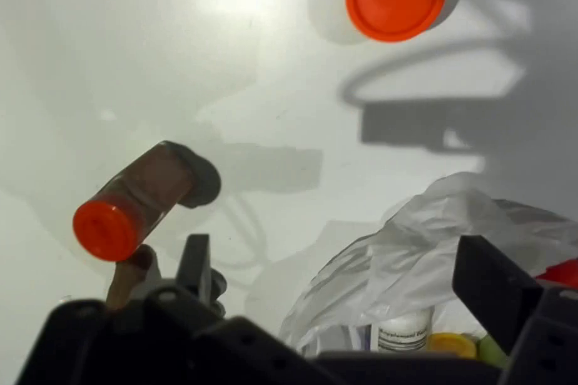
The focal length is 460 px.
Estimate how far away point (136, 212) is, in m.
0.289
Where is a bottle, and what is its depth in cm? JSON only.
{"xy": [122, 214], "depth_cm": 27.8}
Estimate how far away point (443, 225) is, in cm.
30.1
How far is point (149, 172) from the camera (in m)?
0.322
